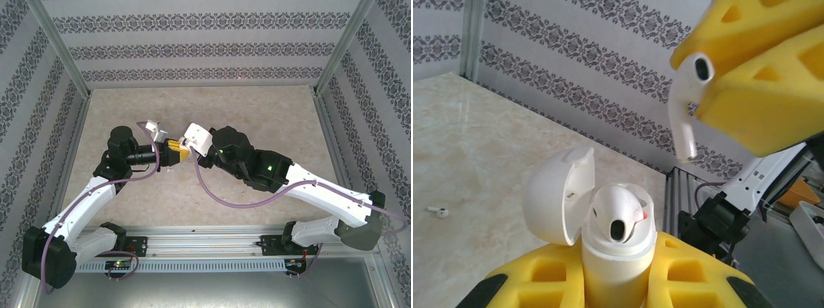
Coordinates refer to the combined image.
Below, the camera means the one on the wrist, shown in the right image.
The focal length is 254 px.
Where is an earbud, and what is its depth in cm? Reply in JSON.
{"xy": [685, 119], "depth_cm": 7.8}
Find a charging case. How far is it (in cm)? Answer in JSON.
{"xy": [616, 250], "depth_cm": 6.3}
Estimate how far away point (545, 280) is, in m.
0.071
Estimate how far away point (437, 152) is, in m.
0.477
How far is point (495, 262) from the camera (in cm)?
35.8
